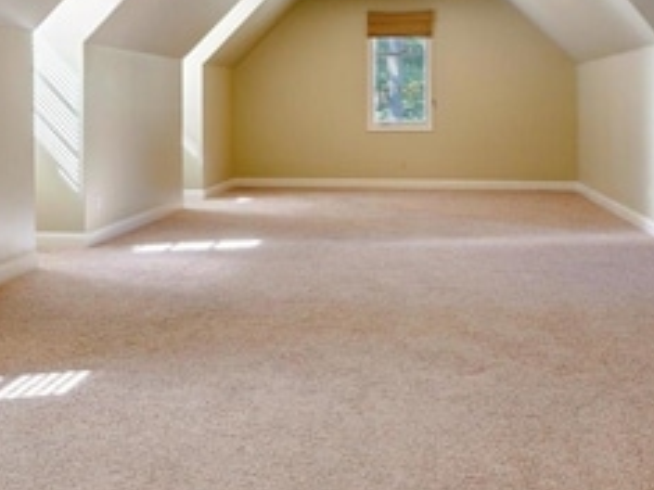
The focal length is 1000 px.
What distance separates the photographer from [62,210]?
8173mm

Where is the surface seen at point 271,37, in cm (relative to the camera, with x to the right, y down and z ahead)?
(-78, -294, 1414)

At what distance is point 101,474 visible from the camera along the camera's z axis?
10.8 feet

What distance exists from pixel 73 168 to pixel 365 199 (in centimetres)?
534

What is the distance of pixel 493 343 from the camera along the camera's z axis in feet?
17.5

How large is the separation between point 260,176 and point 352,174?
51.2 inches

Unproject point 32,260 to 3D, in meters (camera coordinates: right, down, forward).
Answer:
(-2.08, 0.12, 6.95)

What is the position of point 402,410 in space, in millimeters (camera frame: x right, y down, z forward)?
(267, 624, 4130)

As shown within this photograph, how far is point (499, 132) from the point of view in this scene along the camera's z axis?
562 inches

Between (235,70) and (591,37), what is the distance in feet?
16.4

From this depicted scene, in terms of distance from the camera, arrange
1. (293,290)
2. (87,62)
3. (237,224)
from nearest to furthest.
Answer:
1. (293,290)
2. (87,62)
3. (237,224)

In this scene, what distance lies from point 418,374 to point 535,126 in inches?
396

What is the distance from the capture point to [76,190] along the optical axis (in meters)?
8.14

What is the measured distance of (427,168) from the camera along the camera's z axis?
14.4 metres

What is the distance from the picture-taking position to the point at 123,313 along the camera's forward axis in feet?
18.9

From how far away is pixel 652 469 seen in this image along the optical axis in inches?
143

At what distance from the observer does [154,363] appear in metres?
4.69

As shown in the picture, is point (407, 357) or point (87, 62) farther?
point (87, 62)

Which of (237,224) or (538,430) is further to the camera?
(237,224)

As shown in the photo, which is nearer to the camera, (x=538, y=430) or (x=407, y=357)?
(x=538, y=430)

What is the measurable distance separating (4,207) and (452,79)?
883cm

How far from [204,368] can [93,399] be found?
0.66 meters

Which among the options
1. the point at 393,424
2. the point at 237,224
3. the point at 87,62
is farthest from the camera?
the point at 237,224
